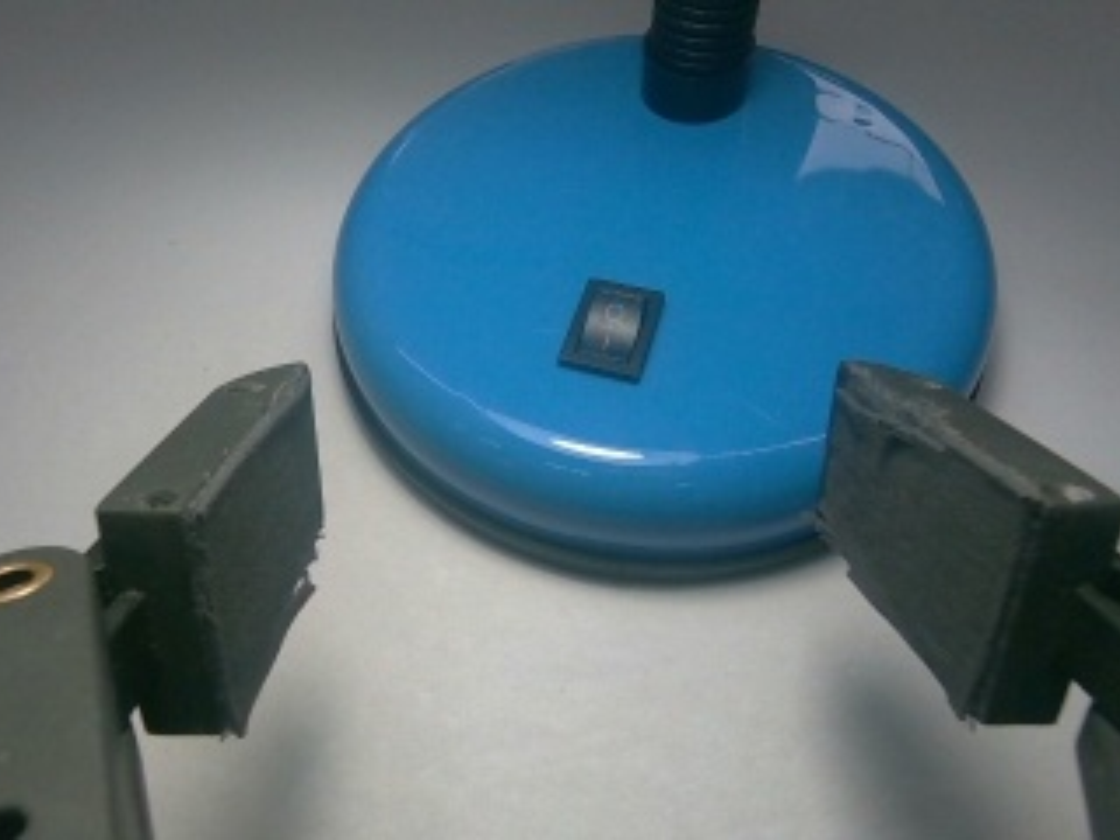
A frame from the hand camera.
Q: gripper aperture needed for the black switch, in millimetres?
A: My estimate is 14mm.
Q: what depth is the black switch at
Use millimetres.
A: Around 140mm.
